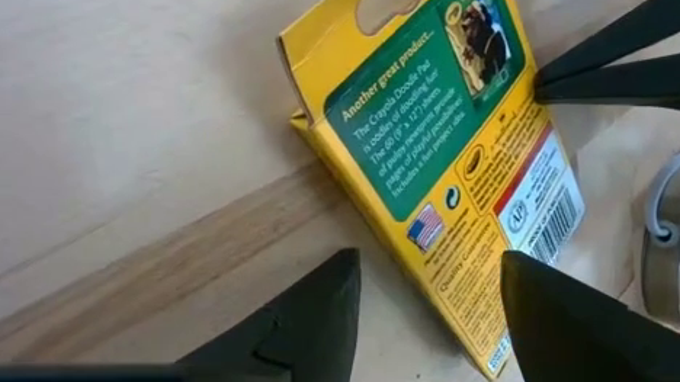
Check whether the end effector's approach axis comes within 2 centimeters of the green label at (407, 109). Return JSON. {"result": false}
